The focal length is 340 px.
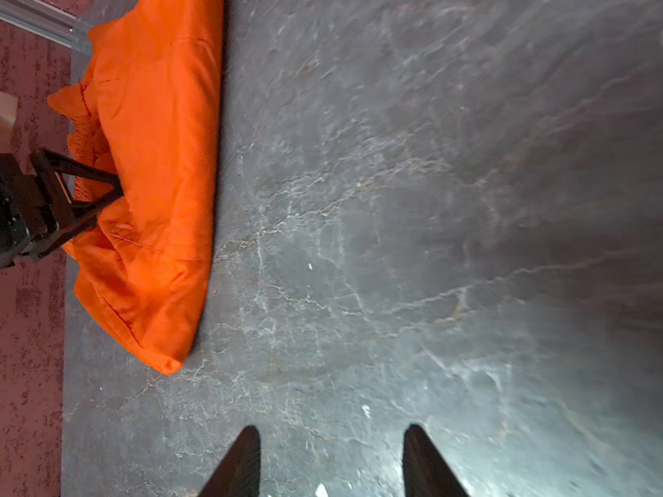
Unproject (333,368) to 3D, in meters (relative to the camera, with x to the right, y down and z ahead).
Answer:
(0.001, 0.063, 0.190)

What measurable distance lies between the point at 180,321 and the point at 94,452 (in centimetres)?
30.0

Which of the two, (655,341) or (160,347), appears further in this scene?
(160,347)

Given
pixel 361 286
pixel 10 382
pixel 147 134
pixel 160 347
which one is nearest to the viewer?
pixel 361 286

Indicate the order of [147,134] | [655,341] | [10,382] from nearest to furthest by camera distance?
[655,341] < [147,134] < [10,382]

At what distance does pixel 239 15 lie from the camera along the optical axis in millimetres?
255

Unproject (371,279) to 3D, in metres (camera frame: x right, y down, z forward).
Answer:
(0.020, 0.015, 0.176)

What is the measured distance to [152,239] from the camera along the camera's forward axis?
28.3 centimetres

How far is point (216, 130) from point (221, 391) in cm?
18.8

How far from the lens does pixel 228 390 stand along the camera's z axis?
9.77 inches

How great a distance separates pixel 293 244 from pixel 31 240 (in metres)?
0.230

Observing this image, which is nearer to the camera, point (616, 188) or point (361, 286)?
point (616, 188)

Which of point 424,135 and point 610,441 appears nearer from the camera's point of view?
point 610,441

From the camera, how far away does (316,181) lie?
0.202 meters

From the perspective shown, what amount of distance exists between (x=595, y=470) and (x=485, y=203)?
0.319 feet

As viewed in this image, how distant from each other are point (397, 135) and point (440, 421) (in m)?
0.127

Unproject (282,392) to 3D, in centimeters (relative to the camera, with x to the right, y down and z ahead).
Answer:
(-3.1, 8.6, 21.4)

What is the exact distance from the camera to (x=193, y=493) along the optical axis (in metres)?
0.272

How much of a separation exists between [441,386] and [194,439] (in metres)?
0.222

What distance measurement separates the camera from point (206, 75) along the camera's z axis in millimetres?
254

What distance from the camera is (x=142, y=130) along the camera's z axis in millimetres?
295

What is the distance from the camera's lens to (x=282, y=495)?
21.1 centimetres

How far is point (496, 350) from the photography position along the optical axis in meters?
0.139
